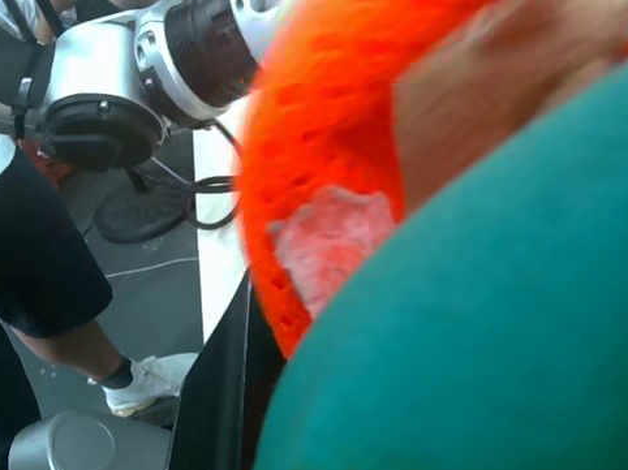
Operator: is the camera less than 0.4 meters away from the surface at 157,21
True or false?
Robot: true
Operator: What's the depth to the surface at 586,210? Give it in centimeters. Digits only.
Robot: 5.2
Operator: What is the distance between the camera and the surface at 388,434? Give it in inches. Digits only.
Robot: 2.2
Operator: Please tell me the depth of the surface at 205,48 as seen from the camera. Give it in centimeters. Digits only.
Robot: 24.7
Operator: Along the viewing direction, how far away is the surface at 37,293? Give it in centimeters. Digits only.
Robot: 76.8
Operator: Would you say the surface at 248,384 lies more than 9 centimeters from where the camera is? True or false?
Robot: false
